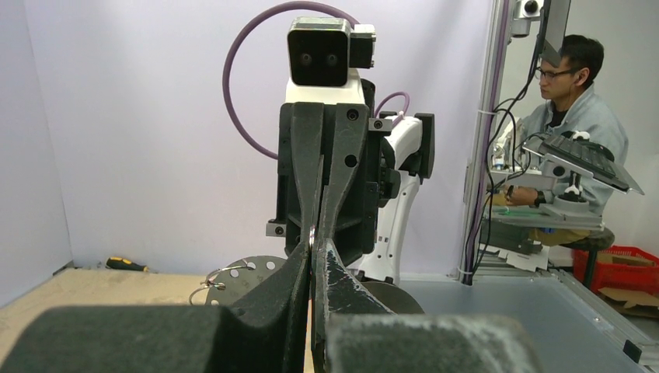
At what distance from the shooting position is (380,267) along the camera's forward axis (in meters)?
0.54

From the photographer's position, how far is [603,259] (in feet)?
7.59

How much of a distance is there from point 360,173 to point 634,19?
9.577 ft

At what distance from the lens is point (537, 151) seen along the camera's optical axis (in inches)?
24.76

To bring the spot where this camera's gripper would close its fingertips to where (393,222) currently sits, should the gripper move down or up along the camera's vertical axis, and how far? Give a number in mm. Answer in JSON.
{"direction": "down", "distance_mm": 31}

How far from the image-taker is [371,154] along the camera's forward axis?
0.24 meters

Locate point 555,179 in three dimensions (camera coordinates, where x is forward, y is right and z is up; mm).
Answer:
(800, 533, 23)

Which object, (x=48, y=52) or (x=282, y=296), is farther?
(x=48, y=52)

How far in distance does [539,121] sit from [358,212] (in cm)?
171.3

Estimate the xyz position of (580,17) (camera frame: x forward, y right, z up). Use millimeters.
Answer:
(2149, 1602, 1119)

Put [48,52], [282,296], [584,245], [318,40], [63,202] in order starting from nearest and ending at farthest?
1. [282,296]
2. [318,40]
3. [48,52]
4. [63,202]
5. [584,245]

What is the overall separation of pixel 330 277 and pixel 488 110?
0.74m

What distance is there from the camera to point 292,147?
0.21 meters

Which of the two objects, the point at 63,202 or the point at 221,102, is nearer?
the point at 221,102

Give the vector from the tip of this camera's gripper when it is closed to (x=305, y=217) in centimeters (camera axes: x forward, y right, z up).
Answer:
(2.6, -0.7, 0.9)

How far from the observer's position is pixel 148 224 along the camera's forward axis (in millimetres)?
866

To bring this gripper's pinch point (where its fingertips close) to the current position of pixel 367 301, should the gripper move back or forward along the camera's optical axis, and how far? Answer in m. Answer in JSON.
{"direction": "back", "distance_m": 0.066}

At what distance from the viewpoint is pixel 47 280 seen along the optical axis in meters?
0.81

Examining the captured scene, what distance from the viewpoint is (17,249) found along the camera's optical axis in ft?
2.43

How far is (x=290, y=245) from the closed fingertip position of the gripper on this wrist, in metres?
0.09

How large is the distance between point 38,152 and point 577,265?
2701mm

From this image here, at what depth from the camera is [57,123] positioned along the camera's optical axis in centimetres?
80.5

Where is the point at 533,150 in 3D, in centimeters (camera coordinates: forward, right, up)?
(62.8, 37.7, 7.4)

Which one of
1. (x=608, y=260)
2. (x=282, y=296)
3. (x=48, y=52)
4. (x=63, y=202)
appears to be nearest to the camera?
(x=282, y=296)

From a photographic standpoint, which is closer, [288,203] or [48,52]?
[288,203]

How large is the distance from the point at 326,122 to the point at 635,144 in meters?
3.03

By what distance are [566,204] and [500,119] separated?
2.557ft
